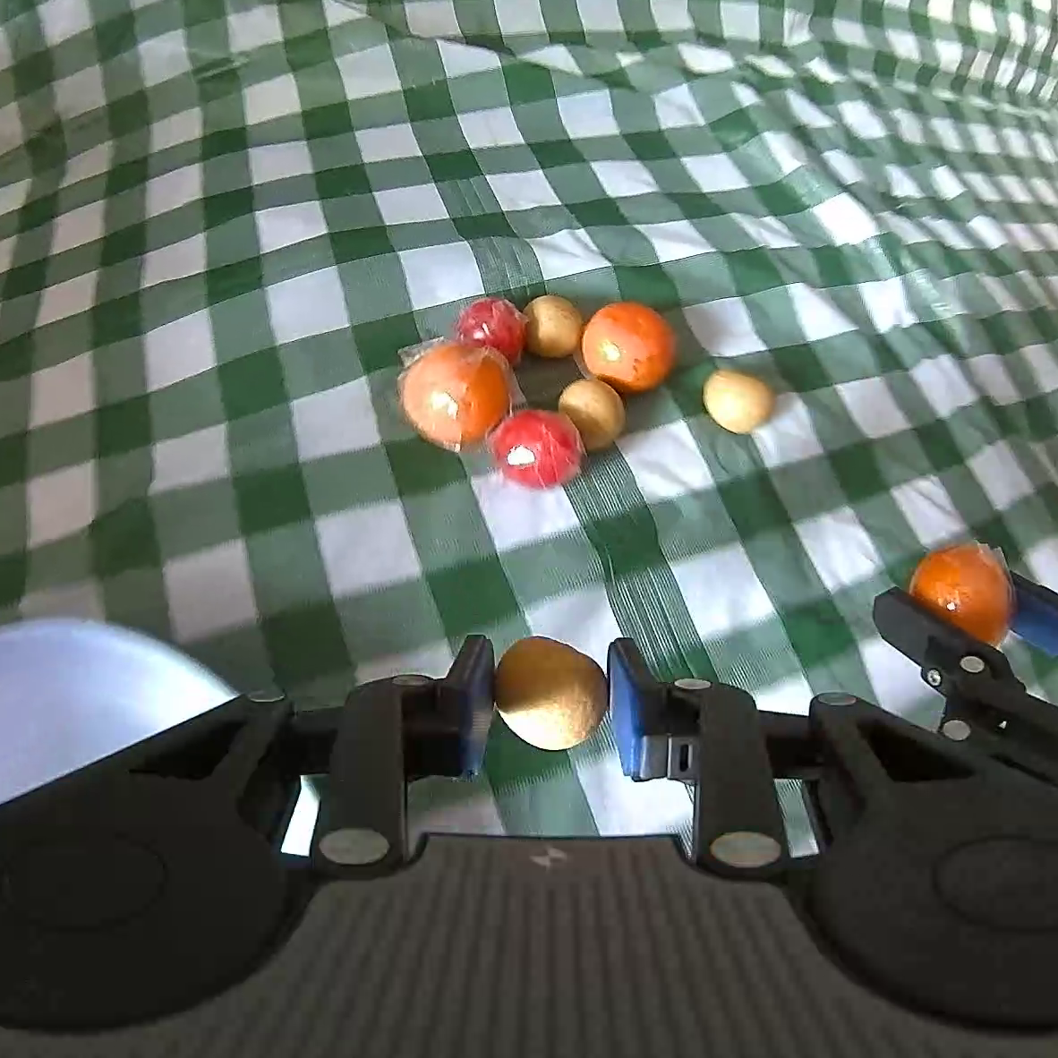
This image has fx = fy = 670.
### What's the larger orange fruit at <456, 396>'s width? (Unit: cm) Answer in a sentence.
Measured across, the larger orange fruit at <456, 396> comes to 4.0cm.

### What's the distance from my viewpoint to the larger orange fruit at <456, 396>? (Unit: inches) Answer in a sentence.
The z-distance from the camera to the larger orange fruit at <456, 396> is 9.1in.

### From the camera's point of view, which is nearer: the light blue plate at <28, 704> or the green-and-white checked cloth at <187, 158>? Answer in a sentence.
Looking at the light blue plate at <28, 704> and the green-and-white checked cloth at <187, 158>, what sits nearer the lens is the light blue plate.

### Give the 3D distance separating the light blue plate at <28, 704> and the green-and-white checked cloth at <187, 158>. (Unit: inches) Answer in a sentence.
The vector from the light blue plate at <28, 704> to the green-and-white checked cloth at <187, 158> has a length of 11.5in.

